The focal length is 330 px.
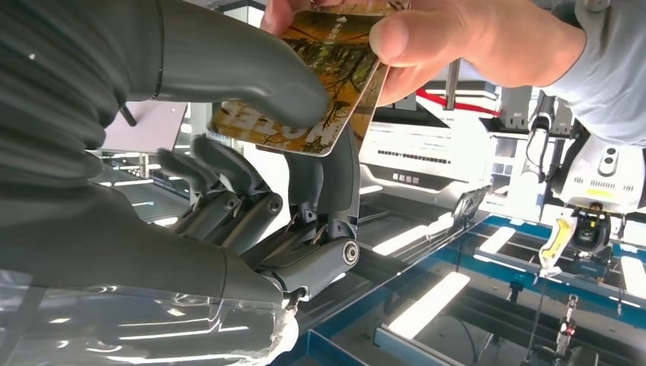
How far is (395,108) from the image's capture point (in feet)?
3.815

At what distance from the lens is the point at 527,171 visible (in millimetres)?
1900
